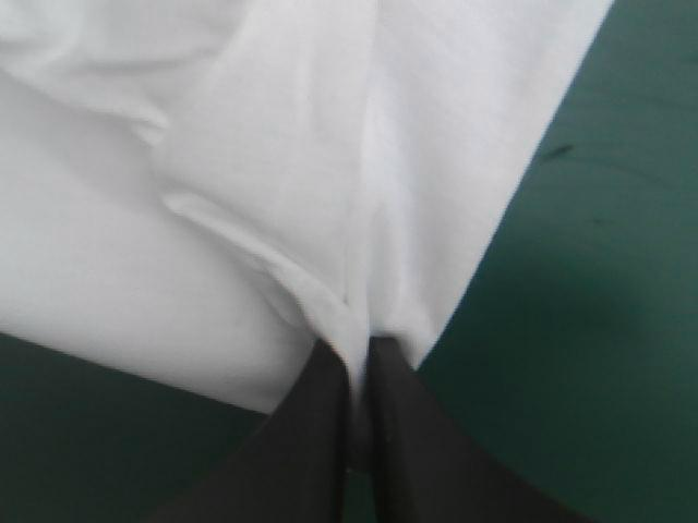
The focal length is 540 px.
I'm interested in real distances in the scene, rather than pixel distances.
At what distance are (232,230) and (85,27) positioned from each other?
0.159 feet

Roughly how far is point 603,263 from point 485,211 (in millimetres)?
27

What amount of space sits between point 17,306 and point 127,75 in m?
0.059

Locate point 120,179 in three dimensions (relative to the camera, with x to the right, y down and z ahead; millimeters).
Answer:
(-48, -12, 115)

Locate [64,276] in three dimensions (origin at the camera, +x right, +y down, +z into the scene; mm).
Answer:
(-63, 9, 121)

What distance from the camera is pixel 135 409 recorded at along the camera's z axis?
133mm

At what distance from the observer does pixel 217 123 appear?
0.355 feet

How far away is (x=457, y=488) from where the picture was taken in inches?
2.59

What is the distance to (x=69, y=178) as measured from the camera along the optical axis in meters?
0.116

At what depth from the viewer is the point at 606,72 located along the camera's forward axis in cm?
10.3

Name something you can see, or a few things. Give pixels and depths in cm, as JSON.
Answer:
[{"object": "T-shirt", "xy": [273, 165], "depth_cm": 10.9}]

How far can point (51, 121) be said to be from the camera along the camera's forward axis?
113 millimetres

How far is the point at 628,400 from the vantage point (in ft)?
0.395

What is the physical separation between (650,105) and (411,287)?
0.190 ft

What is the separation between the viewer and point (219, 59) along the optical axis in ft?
0.346
